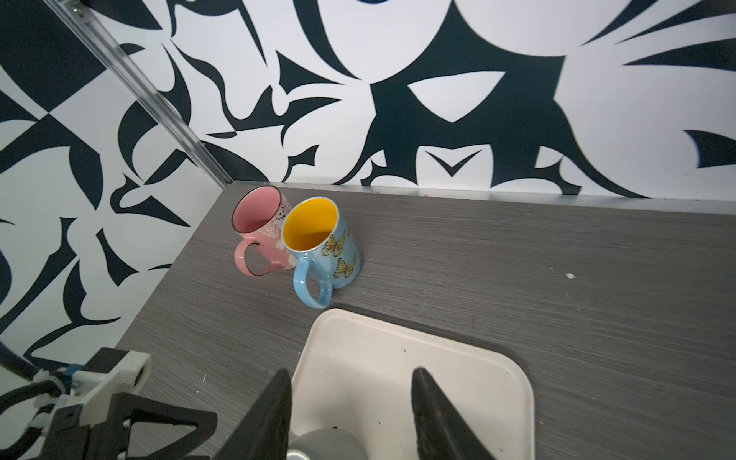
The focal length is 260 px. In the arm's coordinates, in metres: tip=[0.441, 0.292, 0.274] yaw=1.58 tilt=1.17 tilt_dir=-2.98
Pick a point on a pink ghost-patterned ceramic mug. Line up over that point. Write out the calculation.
Pink ghost-patterned ceramic mug: at (262, 209)
Going straight down, the gripper lands at: (432, 432)
Error right in the picture ≈ -0.213 m
Error up in the picture ≈ 0.271 m
Picture right, in the arm's axes = (cos(yaw), sin(yaw)) = (cos(1.58), sin(1.58)) = (-0.009, 1.000)
Picture up, in the arm's axes = (-sin(yaw), cos(yaw)) = (-1.000, -0.009)
Move = error right × picture right + error up × picture up = -0.213 × (-0.009, 1.000) + 0.271 × (-1.000, -0.009) = (-0.269, -0.215) m
Target = tip + move = (0.441, 0.292) + (-0.269, -0.215) = (0.172, 0.077) m
Length of the move = √((-0.269)² + (-0.215)²) = 0.344 m
Lined up already (within 0.02 m)? 0.344 ≥ 0.02, so no
